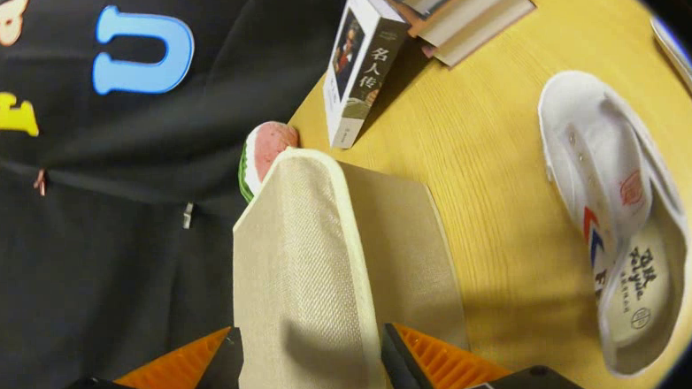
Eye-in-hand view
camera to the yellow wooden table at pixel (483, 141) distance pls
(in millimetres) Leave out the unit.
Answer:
282
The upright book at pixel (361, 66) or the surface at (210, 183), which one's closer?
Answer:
upright book at pixel (361, 66)
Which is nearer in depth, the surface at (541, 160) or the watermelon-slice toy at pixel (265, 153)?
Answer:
surface at (541, 160)
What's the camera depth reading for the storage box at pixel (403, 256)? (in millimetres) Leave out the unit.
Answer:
237
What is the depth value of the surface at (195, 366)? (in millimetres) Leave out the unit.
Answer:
86
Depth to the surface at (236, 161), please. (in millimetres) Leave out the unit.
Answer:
1008
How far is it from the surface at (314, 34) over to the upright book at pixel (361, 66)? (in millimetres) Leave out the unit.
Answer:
442
